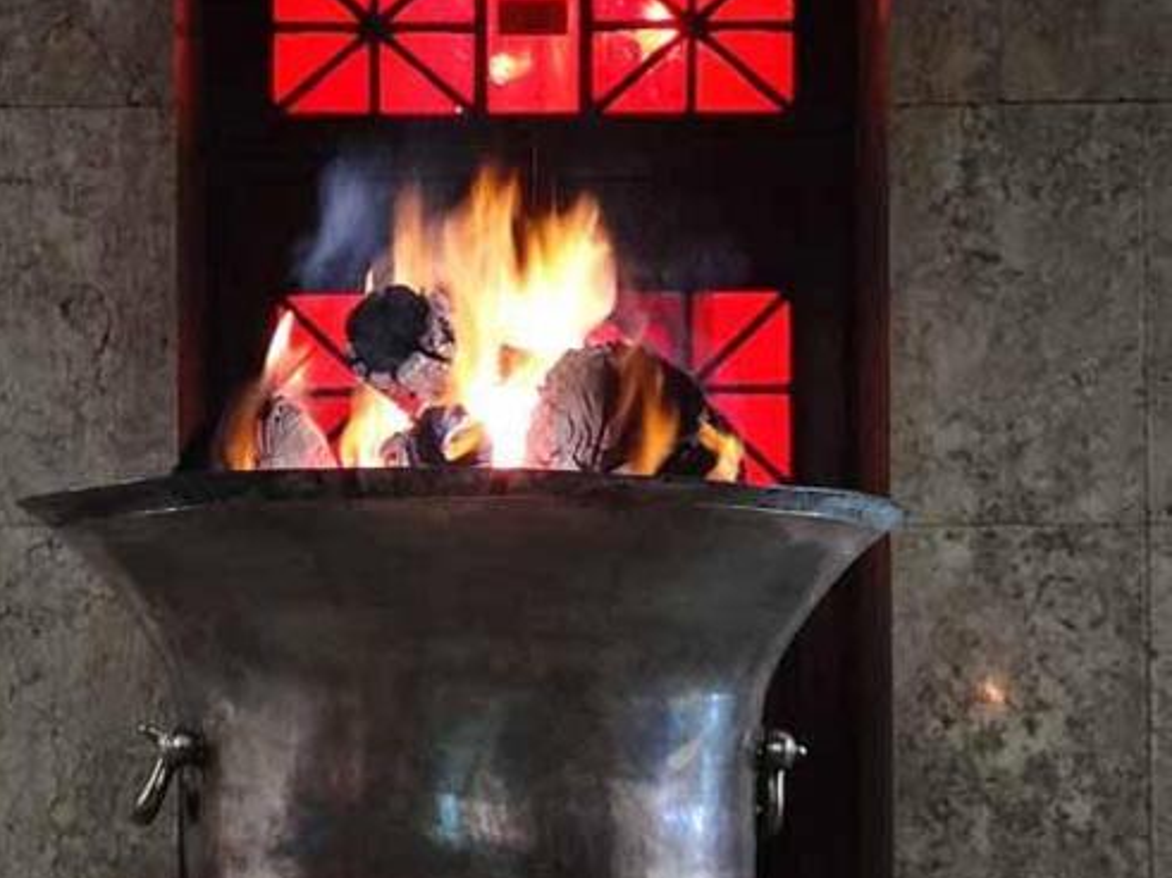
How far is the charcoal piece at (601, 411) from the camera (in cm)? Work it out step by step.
Edge pixels: (537, 409), (707, 409)
True size ≈ 18.7 cm
Size in the image = 707 − 537 = 170 px
Focal length ≈ 2570 px
Distance from the camera = focal length × true size ÷ size in the image = 2570 × 18.7 ÷ 170 = 282.7 cm
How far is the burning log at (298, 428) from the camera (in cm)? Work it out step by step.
Edge pixels: (257, 460), (336, 460)
True size ≈ 8.9 cm
Size in the image = 336 − 257 = 79 px
Distance from the camera = focal length × true size ÷ size in the image = 2570 × 8.9 ÷ 79 = 289.5 cm
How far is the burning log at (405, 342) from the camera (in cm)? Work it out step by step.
Edge pixels: (405, 285), (405, 413)
True size ≈ 14.6 cm
Size in the image = 413 − 285 = 128 px
Distance from the camera = focal length × true size ÷ size in the image = 2570 × 14.6 ÷ 128 = 293.1 cm
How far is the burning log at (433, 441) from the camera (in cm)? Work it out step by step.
Edge pixels: (383, 451), (481, 440)
True size ≈ 10.9 cm
Size in the image = √((481 − 383)² + (451 − 440)²) = 99 px
Distance from the camera = focal length × true size ÷ size in the image = 2570 × 10.9 ÷ 99 = 283.0 cm
